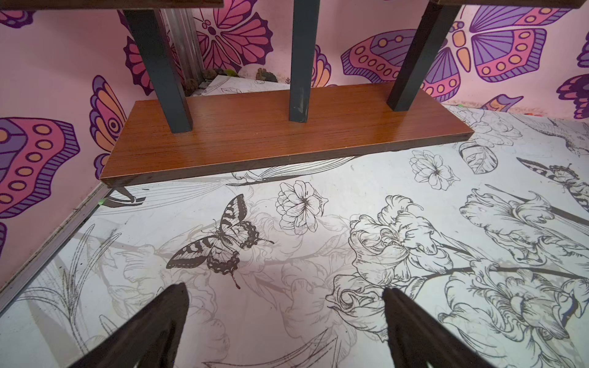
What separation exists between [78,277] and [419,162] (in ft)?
1.223

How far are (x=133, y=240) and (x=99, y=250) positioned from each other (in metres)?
0.027

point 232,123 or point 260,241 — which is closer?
point 260,241

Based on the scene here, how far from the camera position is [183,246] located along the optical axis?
7.46 inches

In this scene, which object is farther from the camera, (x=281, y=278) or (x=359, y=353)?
(x=281, y=278)

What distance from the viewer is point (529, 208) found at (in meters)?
0.225

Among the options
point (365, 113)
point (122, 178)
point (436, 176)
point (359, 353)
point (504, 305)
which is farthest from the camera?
point (365, 113)

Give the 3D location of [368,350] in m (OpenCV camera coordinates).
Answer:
(0.059, 0.112, 0.145)

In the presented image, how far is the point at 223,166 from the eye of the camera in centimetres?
23.8

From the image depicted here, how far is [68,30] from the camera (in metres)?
0.225

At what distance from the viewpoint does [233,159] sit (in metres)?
0.240

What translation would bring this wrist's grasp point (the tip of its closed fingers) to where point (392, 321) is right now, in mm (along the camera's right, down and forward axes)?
(46, 6, -8)

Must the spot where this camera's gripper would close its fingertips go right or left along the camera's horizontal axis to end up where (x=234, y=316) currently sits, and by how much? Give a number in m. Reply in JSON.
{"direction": "left", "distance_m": 0.038}

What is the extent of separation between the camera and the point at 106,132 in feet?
0.912

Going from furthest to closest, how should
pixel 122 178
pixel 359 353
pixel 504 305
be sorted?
pixel 122 178
pixel 504 305
pixel 359 353

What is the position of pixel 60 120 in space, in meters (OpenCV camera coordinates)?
(-0.256, -0.064, 0.235)

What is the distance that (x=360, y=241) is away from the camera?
196mm

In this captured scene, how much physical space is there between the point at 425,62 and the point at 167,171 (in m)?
0.338

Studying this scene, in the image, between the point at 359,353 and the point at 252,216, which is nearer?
the point at 359,353

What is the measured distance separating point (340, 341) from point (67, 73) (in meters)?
0.373

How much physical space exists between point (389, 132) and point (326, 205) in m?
0.144

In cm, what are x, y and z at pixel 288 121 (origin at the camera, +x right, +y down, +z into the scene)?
(0.4, -7.7, 29.1)

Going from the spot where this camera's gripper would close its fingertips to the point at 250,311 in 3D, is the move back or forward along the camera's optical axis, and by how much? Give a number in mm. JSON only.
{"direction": "forward", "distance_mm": 63}

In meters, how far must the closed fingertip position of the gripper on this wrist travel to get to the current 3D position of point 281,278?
0.084

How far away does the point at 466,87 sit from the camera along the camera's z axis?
0.361m

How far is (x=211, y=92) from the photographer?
367 millimetres

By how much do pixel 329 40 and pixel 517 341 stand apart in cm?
41.5
